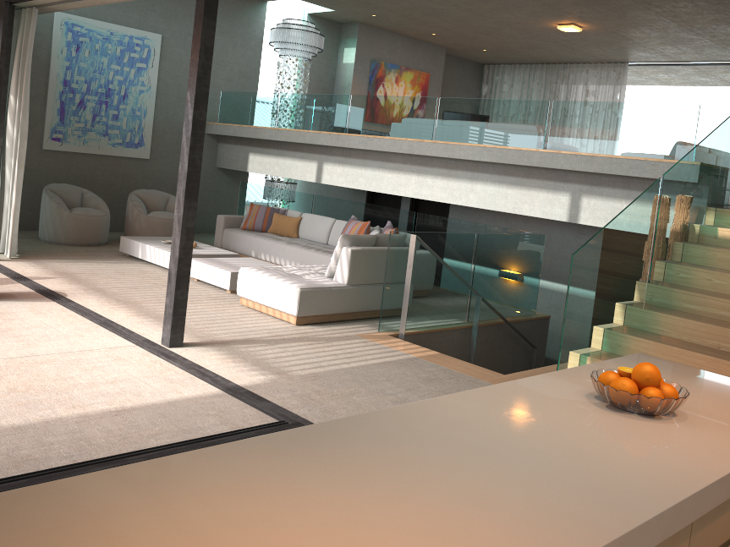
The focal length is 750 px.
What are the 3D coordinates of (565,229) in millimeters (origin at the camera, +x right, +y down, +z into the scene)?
(2744, -601, 10158)

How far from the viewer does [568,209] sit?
325 inches

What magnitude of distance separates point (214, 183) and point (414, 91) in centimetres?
492

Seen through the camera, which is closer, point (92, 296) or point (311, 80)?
point (92, 296)

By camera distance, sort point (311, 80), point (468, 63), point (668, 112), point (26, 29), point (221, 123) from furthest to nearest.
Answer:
1. point (468, 63)
2. point (311, 80)
3. point (221, 123)
4. point (26, 29)
5. point (668, 112)

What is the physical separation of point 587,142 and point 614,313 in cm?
265

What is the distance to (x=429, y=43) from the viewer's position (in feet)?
51.5

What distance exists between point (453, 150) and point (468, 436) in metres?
7.24

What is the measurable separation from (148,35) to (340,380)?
848 cm

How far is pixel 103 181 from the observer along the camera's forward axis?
39.1 feet

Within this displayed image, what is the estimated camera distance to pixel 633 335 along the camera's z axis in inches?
228

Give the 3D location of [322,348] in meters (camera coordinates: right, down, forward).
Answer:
(-0.36, 0.63, 6.40)

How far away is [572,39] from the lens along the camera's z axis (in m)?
13.4

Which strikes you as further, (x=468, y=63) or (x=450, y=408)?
(x=468, y=63)

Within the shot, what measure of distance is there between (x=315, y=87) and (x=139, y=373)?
10.2 metres

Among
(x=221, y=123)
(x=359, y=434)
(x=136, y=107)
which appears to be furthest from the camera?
(x=221, y=123)

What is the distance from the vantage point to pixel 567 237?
10.1m

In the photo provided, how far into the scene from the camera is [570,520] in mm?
1648

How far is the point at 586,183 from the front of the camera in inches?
318

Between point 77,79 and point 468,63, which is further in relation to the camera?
point 468,63

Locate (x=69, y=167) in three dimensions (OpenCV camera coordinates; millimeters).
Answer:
(-4533, -1628, 11493)

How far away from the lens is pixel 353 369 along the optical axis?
5.88 m

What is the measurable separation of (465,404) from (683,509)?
710 mm
